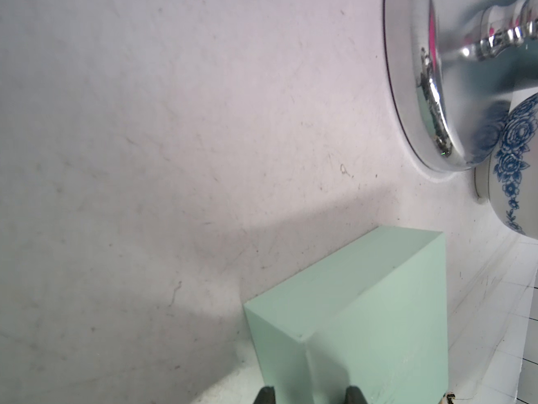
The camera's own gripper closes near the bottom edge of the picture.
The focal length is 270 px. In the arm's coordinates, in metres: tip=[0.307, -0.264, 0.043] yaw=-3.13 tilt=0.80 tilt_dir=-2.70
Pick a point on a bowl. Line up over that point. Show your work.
Bowl: pixel (525, 177)
Spot straight below the gripper: (294, 396)
Error right in the picture ≈ 0.195 m
Error up in the picture ≈ 0.074 m
Picture right, in the arm's axes = (cos(yaw), sin(yaw)) = (cos(-3.13), sin(-3.13)) = (-1.000, -0.012)
Picture up, in the arm's axes = (-sin(yaw), cos(yaw)) = (0.012, -1.000)
Move = error right × picture right + error up × picture up = 0.195 × (-1.000, -0.012) + 0.074 × (0.012, -1.000) = (-0.194, -0.076) m
New position = tip + move = (0.307, -0.264) + (-0.194, -0.076) = (0.113, -0.340) m
Distance to move = √((-0.194)² + (-0.076)²) = 0.208 m
Lined up before moving (within 0.02 m)? 0.208 ≥ 0.02, so no
